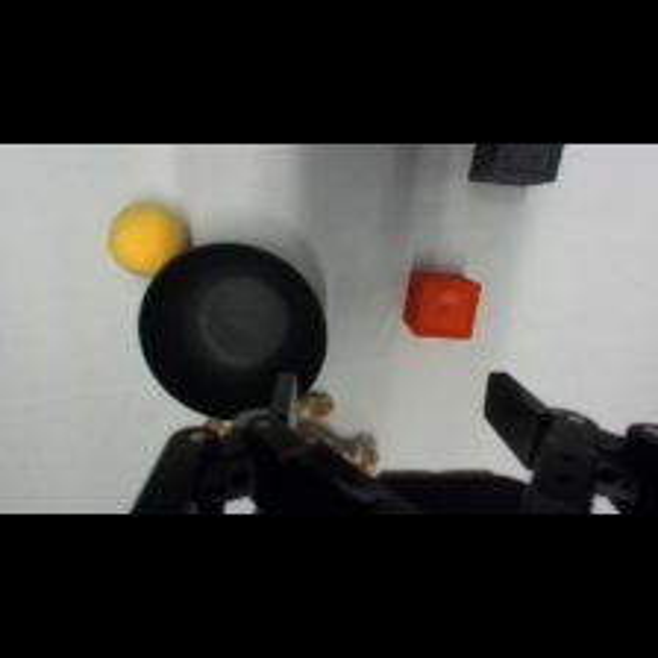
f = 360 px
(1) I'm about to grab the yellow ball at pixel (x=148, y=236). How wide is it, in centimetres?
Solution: Roughly 6.5 cm.
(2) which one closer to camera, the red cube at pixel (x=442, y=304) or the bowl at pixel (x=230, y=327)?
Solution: Going with the red cube.
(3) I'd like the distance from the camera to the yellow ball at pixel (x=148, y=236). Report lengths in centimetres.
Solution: Roughly 31.0 cm from the viewpoint.
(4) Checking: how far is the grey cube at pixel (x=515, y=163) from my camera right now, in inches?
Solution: 11.5 in or so.
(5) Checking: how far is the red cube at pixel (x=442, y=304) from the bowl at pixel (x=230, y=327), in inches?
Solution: It comes to 8.7 in.
